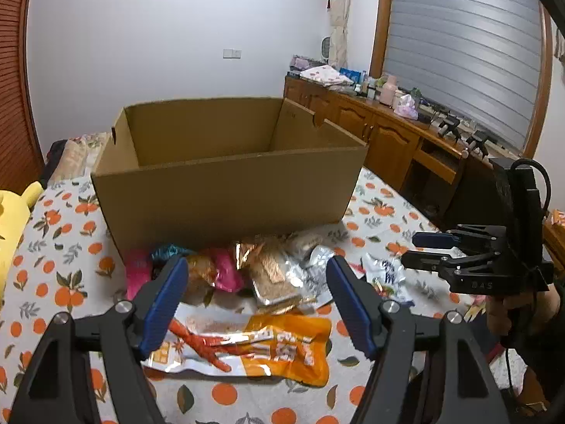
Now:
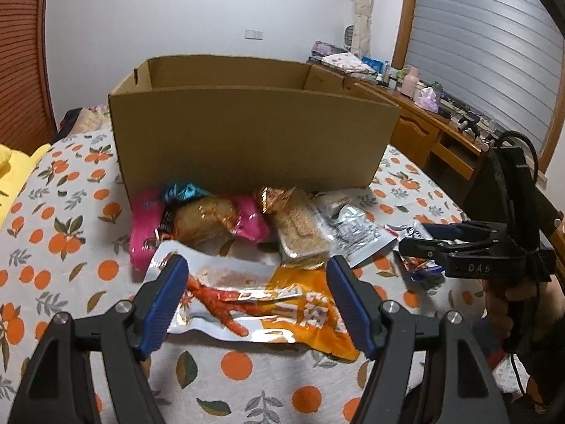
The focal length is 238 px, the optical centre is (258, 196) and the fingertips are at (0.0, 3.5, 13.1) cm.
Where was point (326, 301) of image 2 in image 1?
[295, 340]
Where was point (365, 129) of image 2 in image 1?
[331, 175]
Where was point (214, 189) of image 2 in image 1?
[194, 245]
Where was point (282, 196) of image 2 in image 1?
[254, 250]
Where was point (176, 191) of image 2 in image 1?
[161, 253]
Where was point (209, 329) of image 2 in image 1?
[199, 368]
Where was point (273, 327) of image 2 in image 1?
[252, 363]
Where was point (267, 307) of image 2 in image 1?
[245, 347]
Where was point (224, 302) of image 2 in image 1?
[210, 346]
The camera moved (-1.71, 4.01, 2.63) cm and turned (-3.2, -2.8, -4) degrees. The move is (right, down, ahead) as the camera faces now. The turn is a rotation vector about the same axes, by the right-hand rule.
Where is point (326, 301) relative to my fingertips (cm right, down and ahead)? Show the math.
In image 1: (295, 340)
Lens distortion: too large to triangulate
Estimated depth ~ 15.5 cm
Right of the camera ~ 4.9 cm
Down from the camera ~ 7.6 cm
Offset = (right, down, depth) - fingertips = (4.9, 7.6, 15.5) - (0.0, 3.5, 13.1) = (4.9, 4.1, 2.4) cm
Between the fingers? no
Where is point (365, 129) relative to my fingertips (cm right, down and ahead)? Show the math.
In image 1: (331, 175)
Lens distortion: too large to triangulate
Estimated depth ~ 24.0 cm
Right of the camera ~ 11.9 cm
Down from the camera ~ -7.5 cm
Offset = (right, down, depth) - fingertips = (11.9, -7.5, 24.0) - (0.0, 3.5, 13.1) = (11.9, -11.0, 10.9) cm
Between the fingers? no
